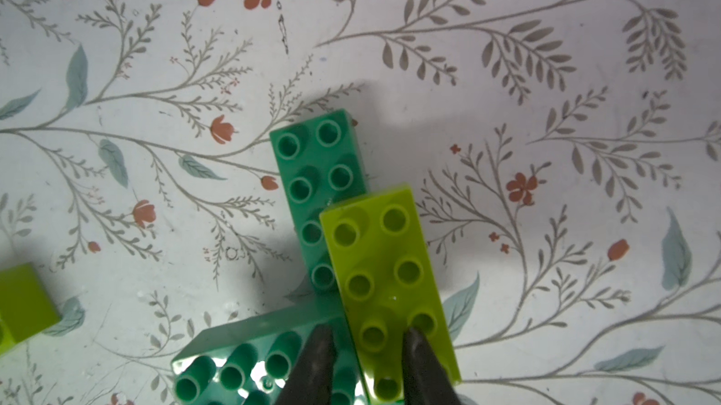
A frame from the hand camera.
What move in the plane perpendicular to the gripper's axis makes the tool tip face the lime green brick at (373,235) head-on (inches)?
right by 0.0 / up by 1.0

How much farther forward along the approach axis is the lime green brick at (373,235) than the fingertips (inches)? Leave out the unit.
0.7

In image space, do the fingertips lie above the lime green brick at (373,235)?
no

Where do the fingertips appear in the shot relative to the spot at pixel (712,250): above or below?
below

